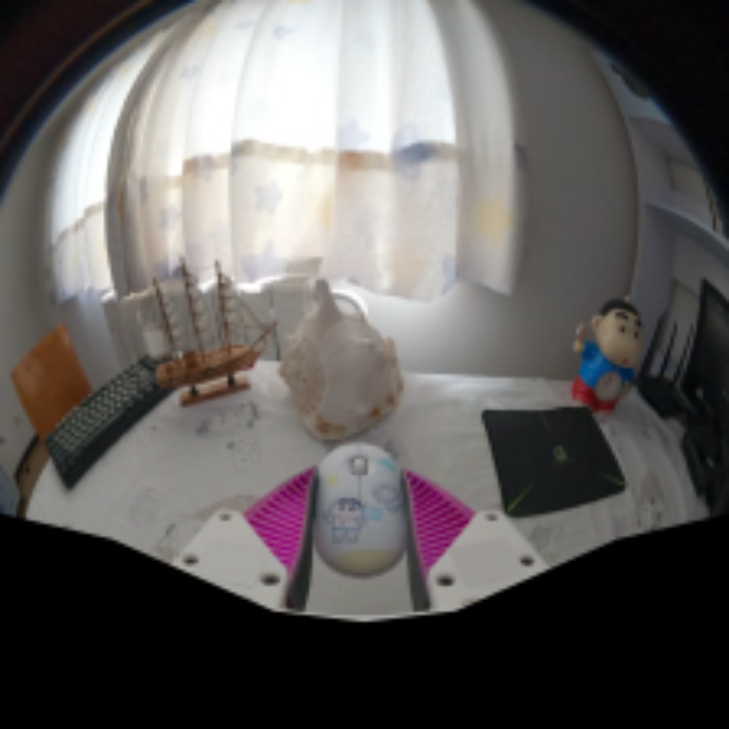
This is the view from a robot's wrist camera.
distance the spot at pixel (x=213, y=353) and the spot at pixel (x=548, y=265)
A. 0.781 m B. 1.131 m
A

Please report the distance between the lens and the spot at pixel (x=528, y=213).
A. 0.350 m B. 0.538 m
B

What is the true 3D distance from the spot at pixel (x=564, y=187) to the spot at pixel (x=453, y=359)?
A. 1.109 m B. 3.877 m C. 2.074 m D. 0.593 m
D

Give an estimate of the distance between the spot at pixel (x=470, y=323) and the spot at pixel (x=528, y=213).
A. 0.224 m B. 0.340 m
B

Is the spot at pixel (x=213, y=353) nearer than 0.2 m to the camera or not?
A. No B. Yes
A

